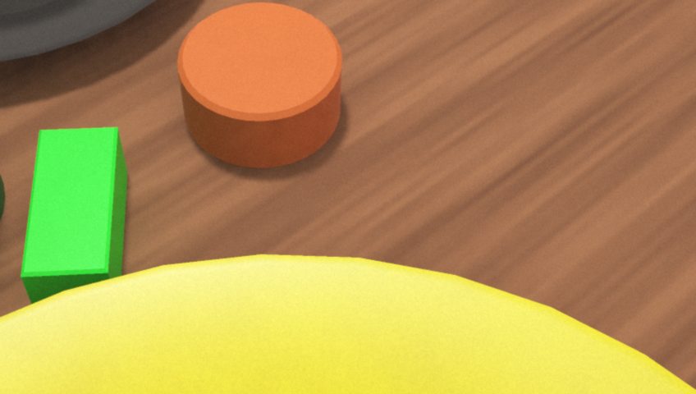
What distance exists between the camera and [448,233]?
0.28 metres

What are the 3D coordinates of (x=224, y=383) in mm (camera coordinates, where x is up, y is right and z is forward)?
(-42, -27, 236)

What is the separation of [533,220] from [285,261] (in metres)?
0.08

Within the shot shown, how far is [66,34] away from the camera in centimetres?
29.8

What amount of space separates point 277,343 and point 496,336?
0.05 meters

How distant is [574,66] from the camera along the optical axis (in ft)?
1.05

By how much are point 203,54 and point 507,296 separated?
107mm

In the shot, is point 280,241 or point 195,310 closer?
point 195,310

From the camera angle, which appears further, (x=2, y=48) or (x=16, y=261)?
(x=2, y=48)

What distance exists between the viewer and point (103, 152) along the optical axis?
0.27 meters

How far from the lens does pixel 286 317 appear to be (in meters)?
0.24

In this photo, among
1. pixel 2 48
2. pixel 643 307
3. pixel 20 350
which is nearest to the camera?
pixel 20 350

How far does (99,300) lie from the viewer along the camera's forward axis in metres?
0.24

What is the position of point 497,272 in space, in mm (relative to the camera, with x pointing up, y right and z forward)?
(-20, 39, 273)

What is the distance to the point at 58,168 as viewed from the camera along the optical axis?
0.865ft

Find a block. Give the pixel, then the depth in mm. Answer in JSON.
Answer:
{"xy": [75, 211], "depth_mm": 256}

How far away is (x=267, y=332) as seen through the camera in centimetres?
23.9
